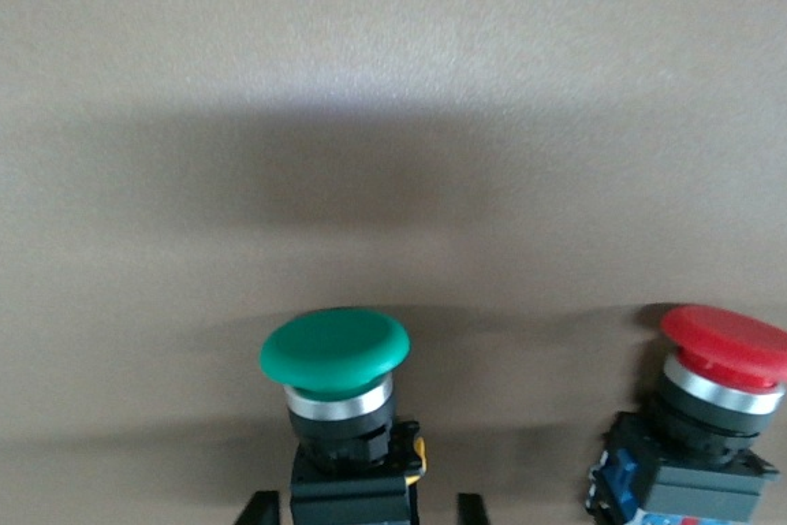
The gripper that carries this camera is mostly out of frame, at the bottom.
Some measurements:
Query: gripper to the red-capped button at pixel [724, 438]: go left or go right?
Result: right
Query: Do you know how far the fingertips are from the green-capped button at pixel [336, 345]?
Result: ~6.3cm
